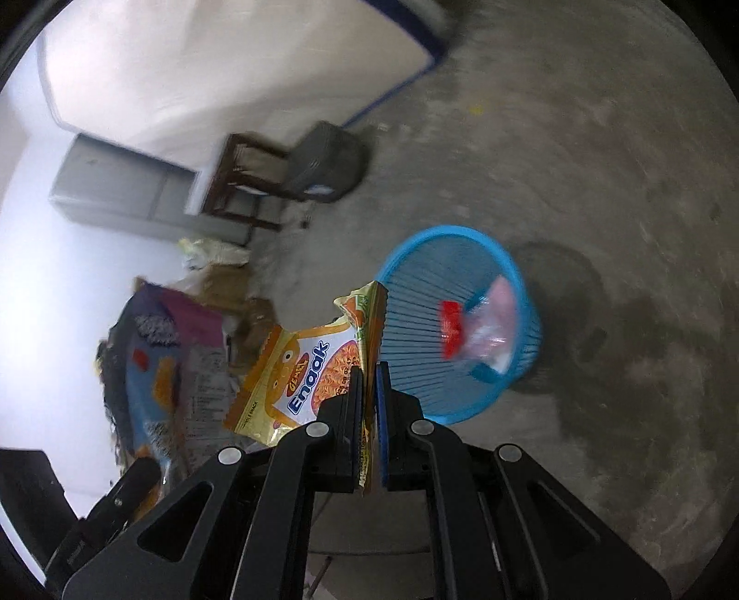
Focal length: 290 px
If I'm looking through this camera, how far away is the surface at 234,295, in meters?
The depth is 1.580 m.

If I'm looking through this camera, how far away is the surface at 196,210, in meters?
The depth is 1.112 m.

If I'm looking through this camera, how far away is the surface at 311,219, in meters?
The depth is 1.128 m.

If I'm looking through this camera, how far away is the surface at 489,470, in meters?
The depth is 0.064 m.

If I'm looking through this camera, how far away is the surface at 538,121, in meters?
The depth is 0.427 m.

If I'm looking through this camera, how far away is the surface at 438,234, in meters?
The depth is 0.342 m.

